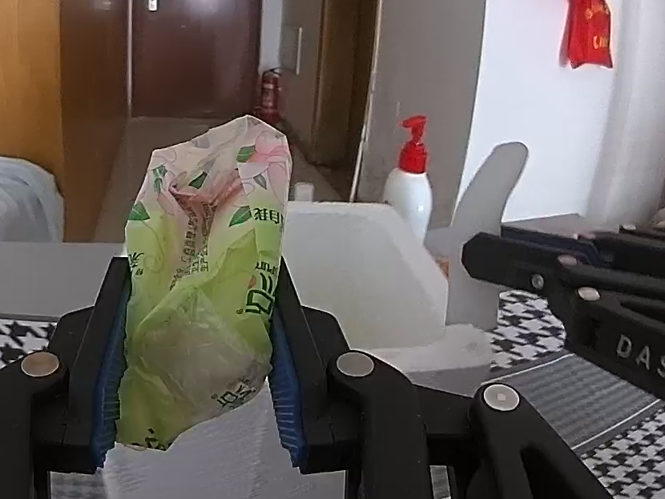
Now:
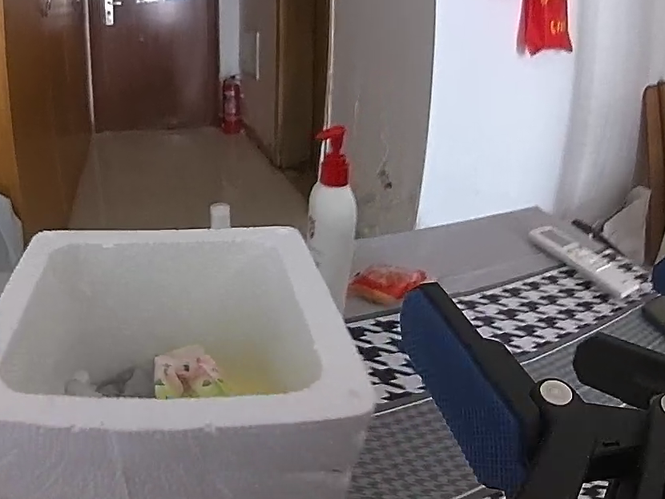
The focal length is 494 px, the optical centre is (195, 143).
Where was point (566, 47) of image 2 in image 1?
[607, 63]
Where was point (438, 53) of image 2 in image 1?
[484, 59]
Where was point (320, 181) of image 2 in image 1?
[395, 168]
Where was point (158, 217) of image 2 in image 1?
hidden
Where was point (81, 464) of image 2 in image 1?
[225, 418]
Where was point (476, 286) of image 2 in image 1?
hidden
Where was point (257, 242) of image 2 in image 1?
[359, 215]
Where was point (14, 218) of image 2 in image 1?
[56, 193]
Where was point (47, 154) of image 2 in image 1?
[89, 134]
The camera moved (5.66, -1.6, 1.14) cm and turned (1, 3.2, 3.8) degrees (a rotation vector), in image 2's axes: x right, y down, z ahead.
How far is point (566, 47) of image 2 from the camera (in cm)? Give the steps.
In image 1: (607, 63)
Lens distortion: too large to triangulate
Depth ~ 134.0 cm
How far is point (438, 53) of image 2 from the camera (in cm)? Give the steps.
In image 1: (484, 59)
Lens distortion: too large to triangulate
Depth ~ 136.6 cm
